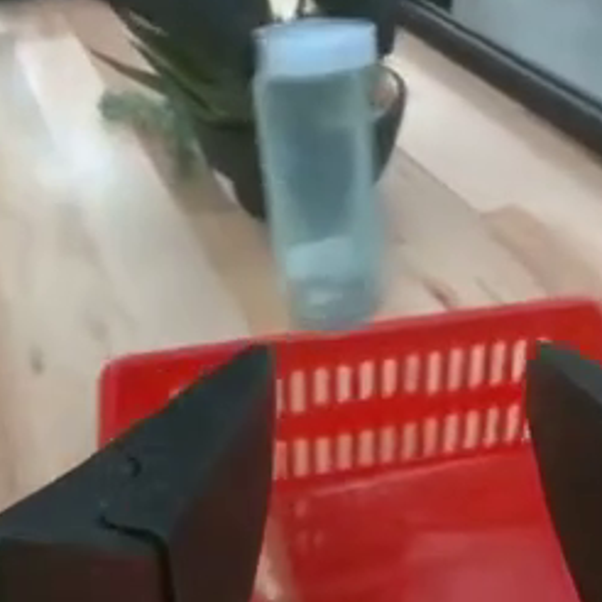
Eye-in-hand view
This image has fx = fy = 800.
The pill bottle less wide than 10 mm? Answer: No
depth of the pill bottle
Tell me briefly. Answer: 157 mm or so.
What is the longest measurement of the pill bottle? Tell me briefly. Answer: Estimated 65 mm.
